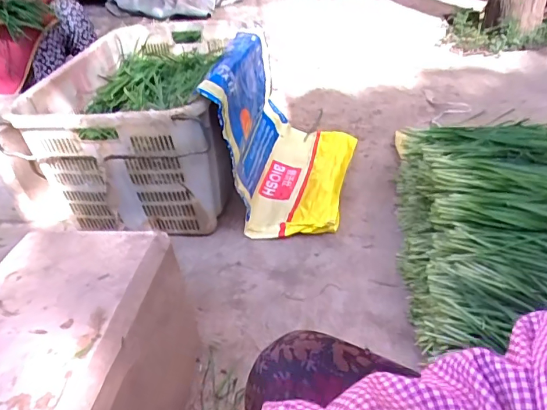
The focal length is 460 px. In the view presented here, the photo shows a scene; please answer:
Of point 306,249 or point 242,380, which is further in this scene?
point 306,249

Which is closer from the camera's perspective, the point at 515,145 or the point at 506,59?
the point at 515,145

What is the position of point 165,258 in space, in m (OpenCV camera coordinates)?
(-0.166, 0.082, 0.700)

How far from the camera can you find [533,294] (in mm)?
713

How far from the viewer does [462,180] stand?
84.6 cm

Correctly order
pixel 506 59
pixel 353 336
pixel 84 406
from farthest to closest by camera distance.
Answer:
pixel 506 59, pixel 353 336, pixel 84 406

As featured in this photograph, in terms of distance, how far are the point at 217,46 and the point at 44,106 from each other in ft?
1.669

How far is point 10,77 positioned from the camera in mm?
1307

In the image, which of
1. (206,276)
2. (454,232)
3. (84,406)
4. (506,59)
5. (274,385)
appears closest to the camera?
(274,385)

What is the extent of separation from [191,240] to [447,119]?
1.013 meters

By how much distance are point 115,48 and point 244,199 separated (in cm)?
63.4

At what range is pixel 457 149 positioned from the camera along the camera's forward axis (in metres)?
0.936

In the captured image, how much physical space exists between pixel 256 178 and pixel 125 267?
0.616 meters

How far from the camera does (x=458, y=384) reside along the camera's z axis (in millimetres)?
331

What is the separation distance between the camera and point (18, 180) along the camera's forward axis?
118.5 centimetres

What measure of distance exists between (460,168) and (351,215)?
37.0 cm

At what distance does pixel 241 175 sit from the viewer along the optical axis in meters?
1.123

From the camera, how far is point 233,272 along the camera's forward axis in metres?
1.066

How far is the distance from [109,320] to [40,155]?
593 mm

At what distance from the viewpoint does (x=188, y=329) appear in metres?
0.905

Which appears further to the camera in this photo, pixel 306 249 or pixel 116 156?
pixel 306 249

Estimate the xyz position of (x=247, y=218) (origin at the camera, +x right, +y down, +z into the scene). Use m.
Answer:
(-0.066, 0.034, 1.140)

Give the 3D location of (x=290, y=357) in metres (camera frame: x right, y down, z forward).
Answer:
(0.015, 0.138, 0.411)
